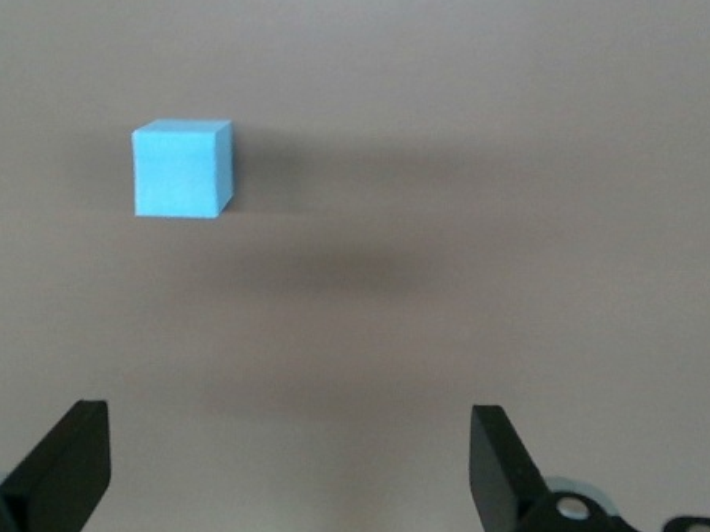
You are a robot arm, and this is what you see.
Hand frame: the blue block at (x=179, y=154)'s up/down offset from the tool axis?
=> up 2.4 inches
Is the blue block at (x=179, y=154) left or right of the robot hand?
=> left
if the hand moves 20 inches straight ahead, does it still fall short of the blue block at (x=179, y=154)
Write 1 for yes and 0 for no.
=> 0
